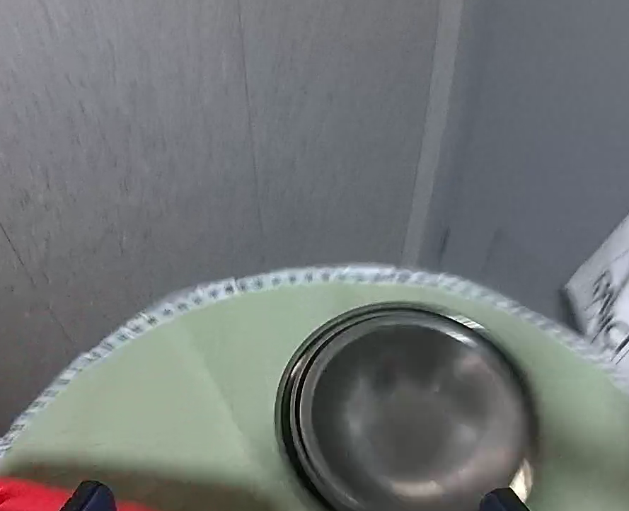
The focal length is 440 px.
deeper object, pixel (624, 294) vs pixel (431, 80) - pixel (431, 80)
pixel (463, 168) depth value - 51.2 inches
depth of pixel (278, 108) - 39.1 inches
